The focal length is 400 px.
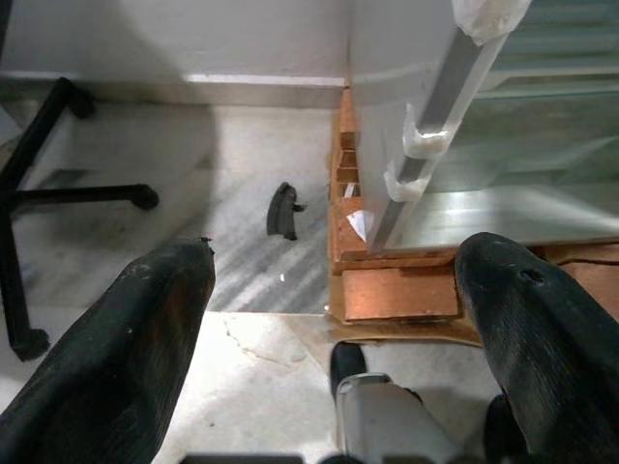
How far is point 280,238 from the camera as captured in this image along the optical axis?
81.4cm

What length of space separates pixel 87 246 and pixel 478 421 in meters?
0.844

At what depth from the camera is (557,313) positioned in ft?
0.210

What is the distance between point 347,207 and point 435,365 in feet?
1.142

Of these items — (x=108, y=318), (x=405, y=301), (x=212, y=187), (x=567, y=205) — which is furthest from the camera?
(x=212, y=187)

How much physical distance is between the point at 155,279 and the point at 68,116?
3.424ft

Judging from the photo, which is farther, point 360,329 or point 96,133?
point 96,133

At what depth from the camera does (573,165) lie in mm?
538

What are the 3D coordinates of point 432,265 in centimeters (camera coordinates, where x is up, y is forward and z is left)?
(-5.9, 70.3, -21.5)

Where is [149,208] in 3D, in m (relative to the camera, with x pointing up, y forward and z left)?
(0.052, 0.843, 0.351)

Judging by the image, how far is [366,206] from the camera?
1.883 feet

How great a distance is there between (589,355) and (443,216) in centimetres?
53.3

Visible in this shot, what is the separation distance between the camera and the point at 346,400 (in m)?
0.383

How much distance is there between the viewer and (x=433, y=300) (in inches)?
27.51

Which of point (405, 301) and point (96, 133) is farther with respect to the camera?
point (96, 133)

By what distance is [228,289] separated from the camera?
780 millimetres

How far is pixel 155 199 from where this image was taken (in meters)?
0.836

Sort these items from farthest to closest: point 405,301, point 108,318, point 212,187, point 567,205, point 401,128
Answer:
point 212,187, point 405,301, point 567,205, point 401,128, point 108,318

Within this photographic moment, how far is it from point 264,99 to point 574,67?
0.654 meters

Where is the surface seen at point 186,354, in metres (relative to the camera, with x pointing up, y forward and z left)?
(-0.026, 0.085, 0.027)

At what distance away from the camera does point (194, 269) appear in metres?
0.086

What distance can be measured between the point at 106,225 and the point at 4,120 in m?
0.363

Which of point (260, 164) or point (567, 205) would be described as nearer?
point (567, 205)
